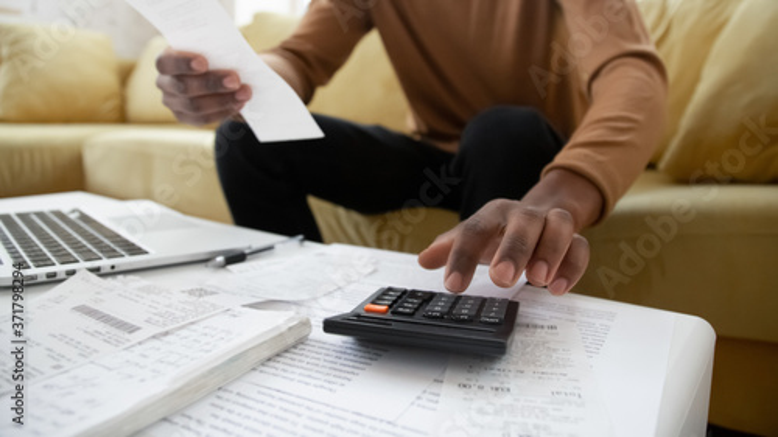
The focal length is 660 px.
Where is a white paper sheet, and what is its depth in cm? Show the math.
Pixel: (425, 406)
Endpoints: (140, 434), (668, 341)
Size in the image = √((668 - 140)² + (434 - 341)²) = 536 px
Actual size ≈ 33.4 cm
Depth = focal length · actual size / size in the image = 660 · 33.4 / 536 = 41.1 cm
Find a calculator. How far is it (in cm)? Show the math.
Pixel: (430, 321)
Endpoints: (324, 319), (514, 324)
Size in the image = √((514 - 324)² + (324 - 319)²) = 190 px
Actual size ≈ 13.4 cm
Depth = focal length · actual size / size in the image = 660 · 13.4 / 190 = 46.5 cm
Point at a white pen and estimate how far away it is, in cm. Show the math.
Pixel: (246, 252)
Endpoints: (206, 265), (302, 235)
Size in the image = √((302 - 206)² + (265 - 235)²) = 101 px
Actual size ≈ 10.0 cm
Depth = focal length · actual size / size in the image = 660 · 10.0 / 101 = 65.3 cm
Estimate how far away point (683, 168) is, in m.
1.00
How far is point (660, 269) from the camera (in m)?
0.83
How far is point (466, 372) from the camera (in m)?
0.44
